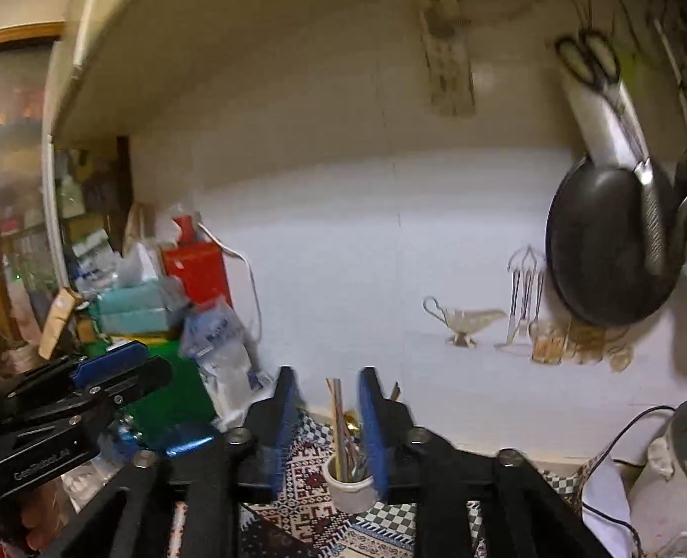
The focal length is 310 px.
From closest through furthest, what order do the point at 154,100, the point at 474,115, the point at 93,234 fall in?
the point at 474,115
the point at 154,100
the point at 93,234

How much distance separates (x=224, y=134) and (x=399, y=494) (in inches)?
27.21

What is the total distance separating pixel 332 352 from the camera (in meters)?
0.59

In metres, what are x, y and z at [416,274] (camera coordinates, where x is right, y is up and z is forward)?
(0.113, 0.007, 0.470)

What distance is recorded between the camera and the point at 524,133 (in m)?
0.33

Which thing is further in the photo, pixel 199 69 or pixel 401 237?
pixel 199 69

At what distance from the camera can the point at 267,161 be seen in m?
0.55

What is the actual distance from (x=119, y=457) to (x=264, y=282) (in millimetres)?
493

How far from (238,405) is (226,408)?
0.03 meters

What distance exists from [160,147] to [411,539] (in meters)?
1.07

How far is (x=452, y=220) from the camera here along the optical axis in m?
0.42

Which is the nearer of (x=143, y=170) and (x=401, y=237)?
(x=401, y=237)

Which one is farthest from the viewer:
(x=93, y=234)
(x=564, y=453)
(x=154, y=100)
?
(x=93, y=234)

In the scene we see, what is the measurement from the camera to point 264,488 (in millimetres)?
64

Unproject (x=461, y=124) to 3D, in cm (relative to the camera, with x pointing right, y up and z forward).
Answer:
(16.6, 21.8, 37.1)

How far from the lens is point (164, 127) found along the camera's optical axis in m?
0.68

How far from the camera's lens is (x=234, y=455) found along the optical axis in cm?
7.1

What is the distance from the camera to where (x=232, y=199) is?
0.62 m

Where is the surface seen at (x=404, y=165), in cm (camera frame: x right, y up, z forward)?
(9.1, 16.8, 43.1)

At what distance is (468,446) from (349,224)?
18.37 inches

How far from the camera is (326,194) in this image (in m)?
0.51

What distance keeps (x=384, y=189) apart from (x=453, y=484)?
440mm

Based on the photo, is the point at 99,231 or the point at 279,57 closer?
the point at 279,57
